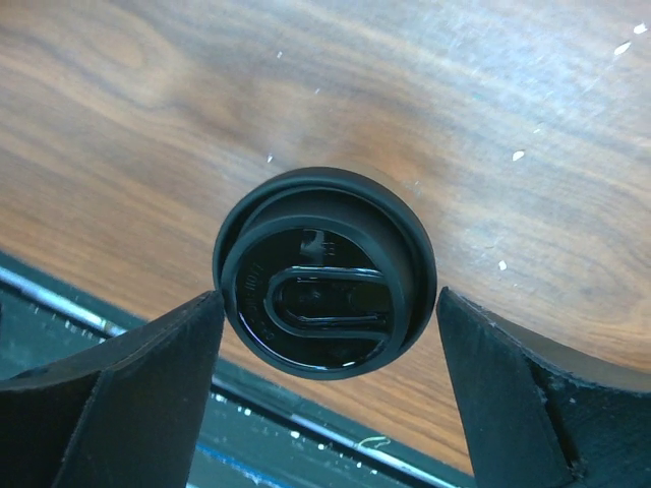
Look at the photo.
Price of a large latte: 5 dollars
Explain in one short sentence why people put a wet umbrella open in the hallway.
They leave it open so that it can dry.
Let me know how far beyond the spot at (107, 55) the spot at (252, 377) sits along the viewing direction. Use meters.
around 0.081 m
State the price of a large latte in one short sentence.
A large latte costs 5 dollars.
How much is the distance from the takeout coffee seen at (326, 270) to the spot at (491, 249) in meters?
around 0.140 m
Identify the one closer to the camera: the takeout coffee seen at (326, 270) or the spot at (39, 90).
the takeout coffee seen at (326, 270)
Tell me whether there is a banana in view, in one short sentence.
No, there is no banana in view.
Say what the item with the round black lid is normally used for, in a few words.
Holding a drink to go
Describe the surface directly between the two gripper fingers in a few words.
Brown wood-grain surface
